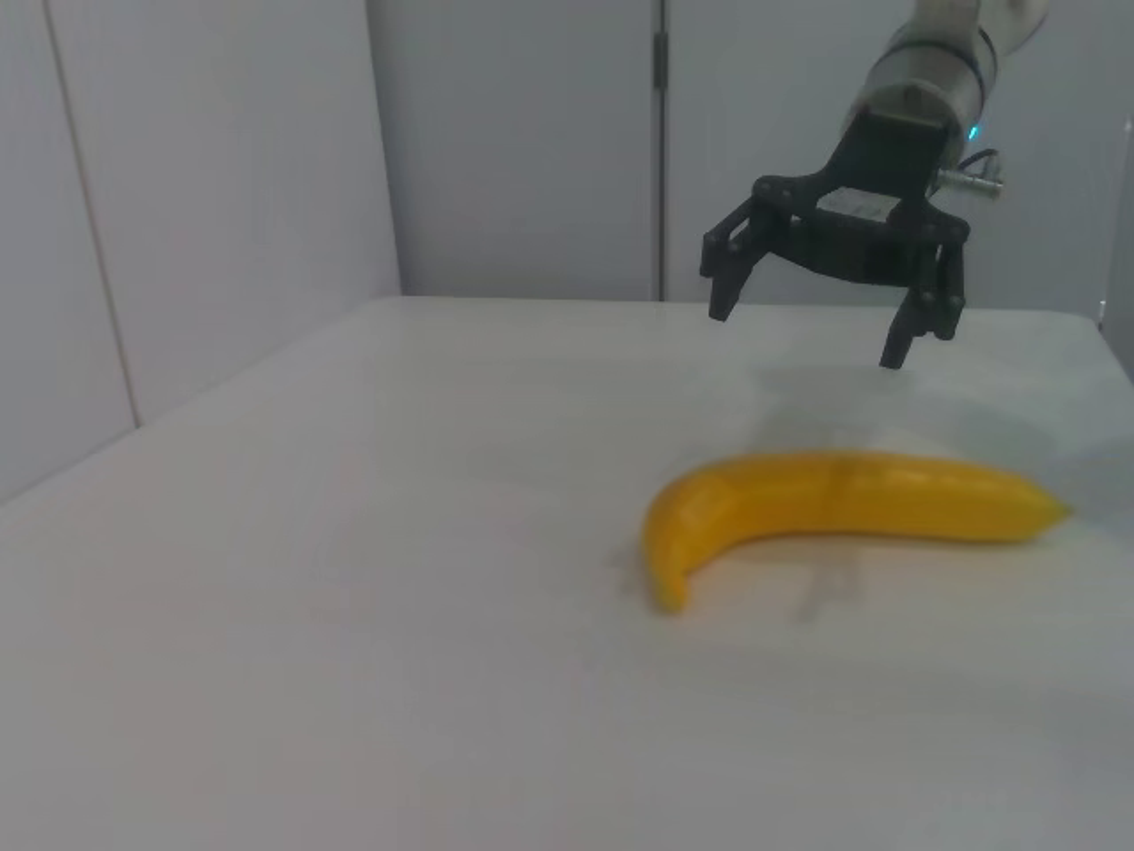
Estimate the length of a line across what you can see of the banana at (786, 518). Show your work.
True size ≈ 16.6 cm
Edge pixels: (643, 548), (1008, 473)
Size in the image = √((1008 - 643)² + (548 - 473)²) = 373 px
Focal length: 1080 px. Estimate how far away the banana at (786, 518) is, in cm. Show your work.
Distance = focal length · true size / size in the image = 1080 · 16.6 / 373 = 48.1 cm
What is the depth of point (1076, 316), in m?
0.782
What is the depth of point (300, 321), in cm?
84.5
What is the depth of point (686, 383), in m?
0.693
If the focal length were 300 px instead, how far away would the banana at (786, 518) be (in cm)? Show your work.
Distance = focal length · true size / size in the image = 300 · 16.6 / 373 = 13.4 cm
